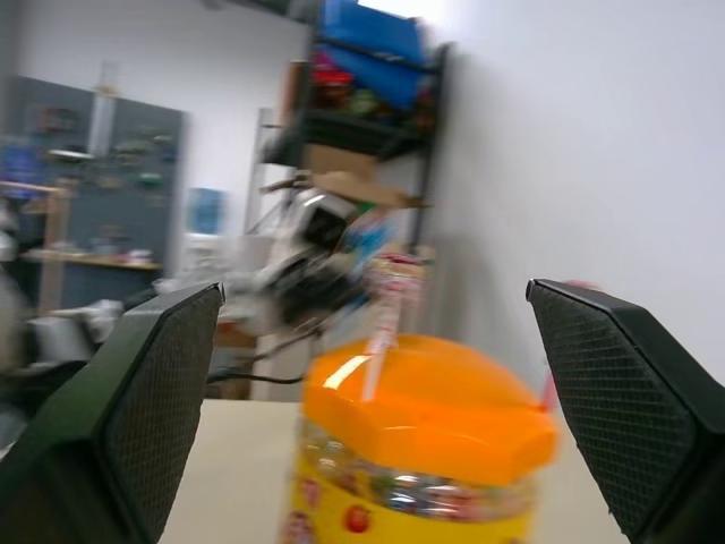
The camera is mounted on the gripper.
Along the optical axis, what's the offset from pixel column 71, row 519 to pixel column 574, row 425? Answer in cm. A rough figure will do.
3 cm
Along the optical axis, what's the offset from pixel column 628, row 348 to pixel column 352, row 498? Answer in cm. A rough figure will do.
14 cm
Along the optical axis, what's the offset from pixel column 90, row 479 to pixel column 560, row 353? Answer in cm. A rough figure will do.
3 cm
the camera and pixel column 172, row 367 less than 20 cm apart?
Yes
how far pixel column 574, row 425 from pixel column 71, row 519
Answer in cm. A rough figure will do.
8 cm
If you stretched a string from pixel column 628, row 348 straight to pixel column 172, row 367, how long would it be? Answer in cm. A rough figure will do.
7 cm
